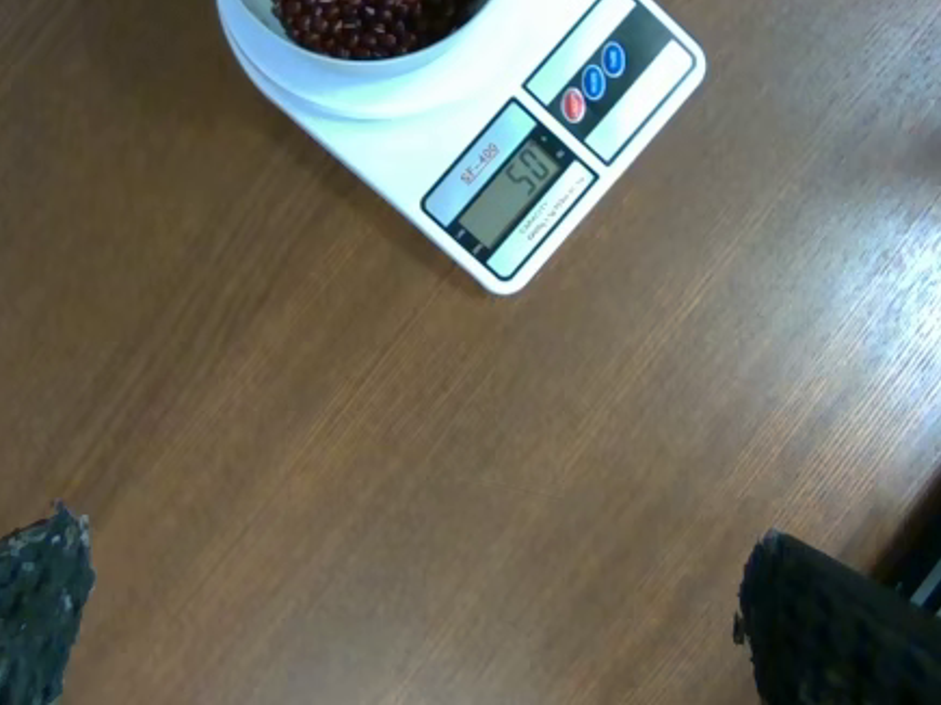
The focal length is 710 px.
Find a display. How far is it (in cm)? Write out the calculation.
Location: (528, 171)
Edges: (473, 236), (545, 152)
Span in pixels = sqrt((545 - 473)^2 + (236 - 152)^2) = 111 px
Actual span ≈ 5.2 cm
Distance = focal length * actual span / span in pixels = 710 * 5.2 / 111 = 33.3 cm
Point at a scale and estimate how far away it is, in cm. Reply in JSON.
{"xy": [496, 135], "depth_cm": 32.7}
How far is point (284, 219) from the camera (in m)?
0.348
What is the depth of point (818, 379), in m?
0.342
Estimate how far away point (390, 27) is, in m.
0.299
